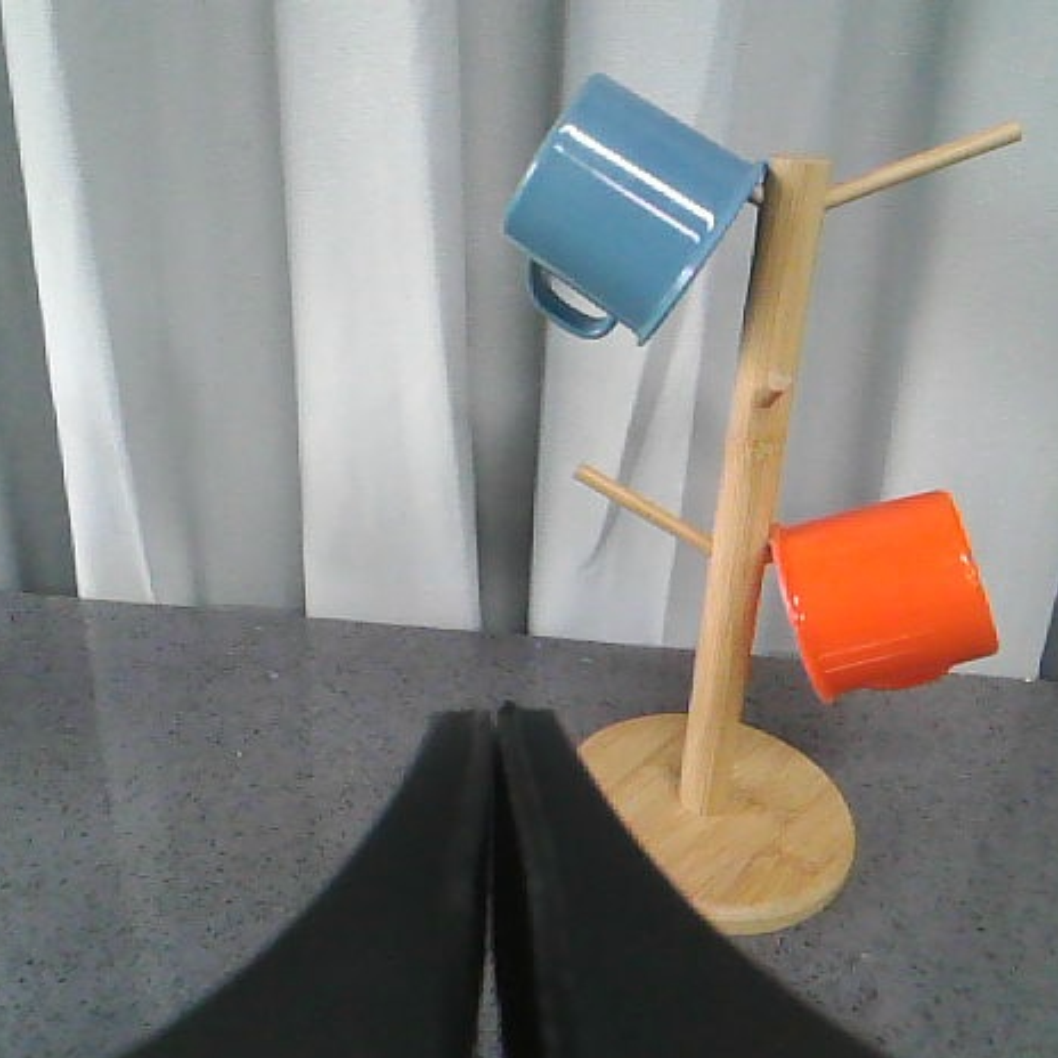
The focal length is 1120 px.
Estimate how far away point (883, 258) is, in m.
0.551
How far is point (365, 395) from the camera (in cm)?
59.4
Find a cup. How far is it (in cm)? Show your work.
Pixel: (625, 199)
Edges: (534, 158), (697, 270)
Span in pixels = √((697 − 534)² + (270 − 158)²) = 198 px
Actual span ≈ 6.7 cm
Depth = focal length × actual span / span in pixels = 1120 × 6.7 / 198 = 37.9 cm
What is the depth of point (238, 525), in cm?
66.8
